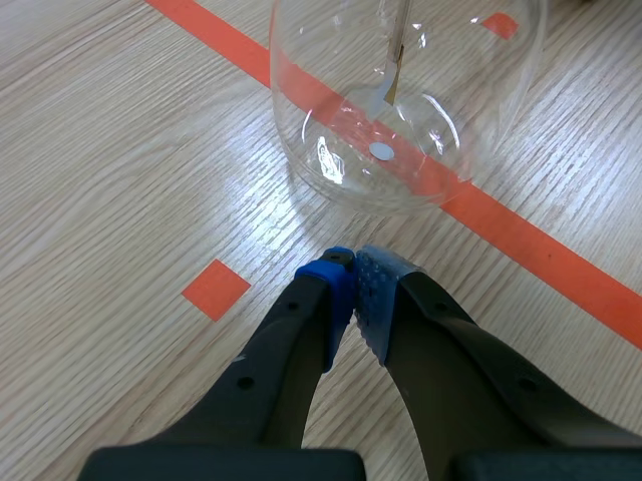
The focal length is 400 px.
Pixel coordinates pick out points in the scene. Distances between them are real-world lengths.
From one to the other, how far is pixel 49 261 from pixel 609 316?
0.227 meters

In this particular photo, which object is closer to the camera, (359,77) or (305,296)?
(305,296)

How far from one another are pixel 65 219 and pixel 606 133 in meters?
0.253

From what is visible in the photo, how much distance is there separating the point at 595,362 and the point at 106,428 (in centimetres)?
17.7

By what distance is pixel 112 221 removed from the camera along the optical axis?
0.563 feet

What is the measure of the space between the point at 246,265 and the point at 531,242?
0.119m

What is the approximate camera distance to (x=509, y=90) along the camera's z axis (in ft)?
0.654

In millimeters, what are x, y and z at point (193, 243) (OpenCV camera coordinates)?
(-55, -2, 167)

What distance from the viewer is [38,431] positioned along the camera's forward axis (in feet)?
0.449

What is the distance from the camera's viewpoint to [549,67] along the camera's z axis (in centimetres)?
20.5

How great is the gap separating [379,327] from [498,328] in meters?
0.065

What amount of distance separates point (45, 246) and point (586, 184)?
0.784 ft

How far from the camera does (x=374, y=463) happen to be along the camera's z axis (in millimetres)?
131

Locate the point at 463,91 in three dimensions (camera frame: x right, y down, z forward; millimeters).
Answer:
(71, -80, 199)

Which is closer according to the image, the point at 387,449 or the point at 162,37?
the point at 387,449

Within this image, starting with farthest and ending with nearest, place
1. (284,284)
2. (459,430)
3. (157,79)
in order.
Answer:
(157,79), (284,284), (459,430)

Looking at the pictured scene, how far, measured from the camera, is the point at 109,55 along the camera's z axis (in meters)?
0.217

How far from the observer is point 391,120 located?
0.630 feet

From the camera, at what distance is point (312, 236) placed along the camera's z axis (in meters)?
0.167

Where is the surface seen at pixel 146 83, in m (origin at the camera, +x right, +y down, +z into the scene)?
(-0.094, -0.087, 0.207)

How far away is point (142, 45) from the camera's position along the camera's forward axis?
0.219 metres

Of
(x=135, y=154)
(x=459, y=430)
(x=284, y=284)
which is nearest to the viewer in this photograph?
(x=459, y=430)

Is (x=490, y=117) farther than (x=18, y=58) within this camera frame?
No
